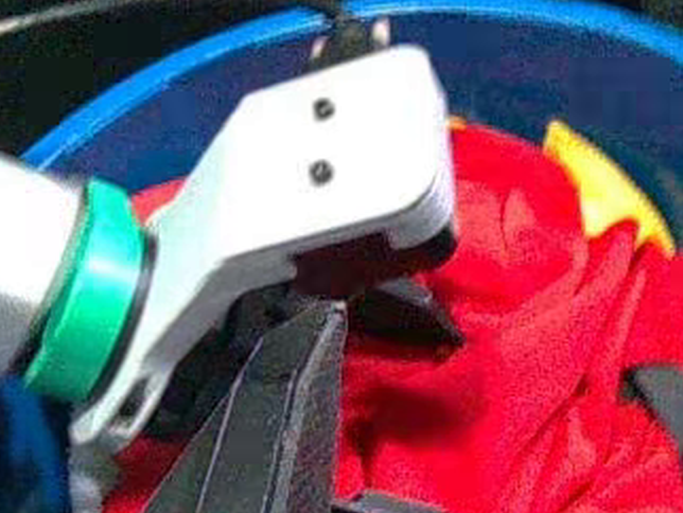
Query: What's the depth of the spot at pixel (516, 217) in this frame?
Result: 34.4cm
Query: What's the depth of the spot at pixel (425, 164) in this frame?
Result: 17.7cm
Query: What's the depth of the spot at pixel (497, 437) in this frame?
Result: 26.6cm
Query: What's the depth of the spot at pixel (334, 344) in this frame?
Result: 10.4cm
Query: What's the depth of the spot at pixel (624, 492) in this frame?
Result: 25.3cm
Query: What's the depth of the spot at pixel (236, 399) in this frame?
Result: 8.9cm
